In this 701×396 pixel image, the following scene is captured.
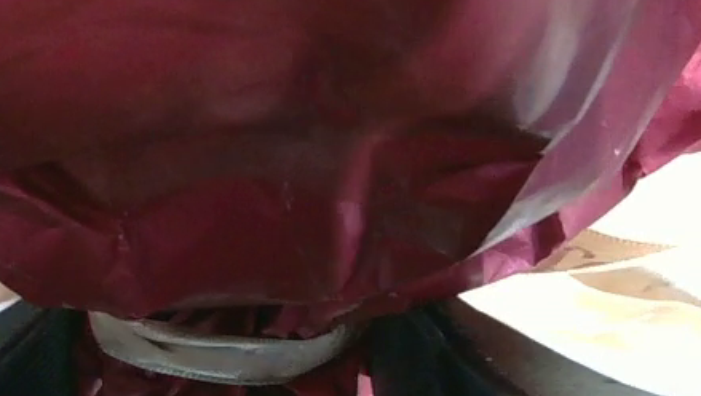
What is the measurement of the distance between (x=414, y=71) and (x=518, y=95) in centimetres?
1.1

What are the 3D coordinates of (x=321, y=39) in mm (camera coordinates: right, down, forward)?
(-3, -15, 64)

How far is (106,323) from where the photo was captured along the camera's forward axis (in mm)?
103

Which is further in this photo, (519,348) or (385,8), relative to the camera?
(519,348)

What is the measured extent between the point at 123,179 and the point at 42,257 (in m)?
0.015

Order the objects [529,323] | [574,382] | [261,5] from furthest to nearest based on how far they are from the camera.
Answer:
[529,323], [574,382], [261,5]

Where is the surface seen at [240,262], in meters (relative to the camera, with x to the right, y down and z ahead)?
(-0.013, 0.008, 0.081)

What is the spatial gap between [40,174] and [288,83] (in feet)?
0.101

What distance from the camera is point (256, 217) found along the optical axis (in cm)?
7.9

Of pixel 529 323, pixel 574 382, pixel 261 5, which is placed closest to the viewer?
pixel 261 5

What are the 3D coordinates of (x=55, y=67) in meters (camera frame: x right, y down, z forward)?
(-0.028, -0.012, 0.061)

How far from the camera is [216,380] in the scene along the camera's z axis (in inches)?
4.12

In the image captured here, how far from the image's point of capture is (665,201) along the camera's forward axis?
17.1 centimetres

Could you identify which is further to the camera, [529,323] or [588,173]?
[529,323]

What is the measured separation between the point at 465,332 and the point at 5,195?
6.5cm

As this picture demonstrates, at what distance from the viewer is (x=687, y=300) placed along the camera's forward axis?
0.636ft

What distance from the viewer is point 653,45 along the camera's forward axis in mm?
78

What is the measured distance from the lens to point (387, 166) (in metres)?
0.077

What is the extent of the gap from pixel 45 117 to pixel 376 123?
0.034m

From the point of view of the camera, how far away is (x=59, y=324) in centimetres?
10.5

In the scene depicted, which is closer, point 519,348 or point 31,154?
point 31,154

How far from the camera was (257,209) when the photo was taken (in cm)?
7.9

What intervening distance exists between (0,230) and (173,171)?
22 mm
